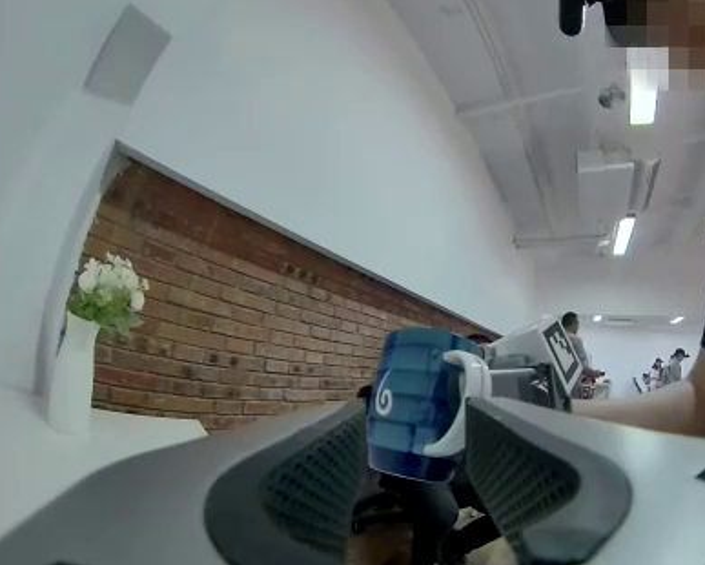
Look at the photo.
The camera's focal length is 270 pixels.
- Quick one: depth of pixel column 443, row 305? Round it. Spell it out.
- One hundred seventy-nine centimetres.
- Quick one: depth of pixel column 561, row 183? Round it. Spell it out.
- Two hundred thirty centimetres.
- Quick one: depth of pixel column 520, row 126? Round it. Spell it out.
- One hundred eighty centimetres.
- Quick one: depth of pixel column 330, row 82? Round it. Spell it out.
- One hundred three centimetres.
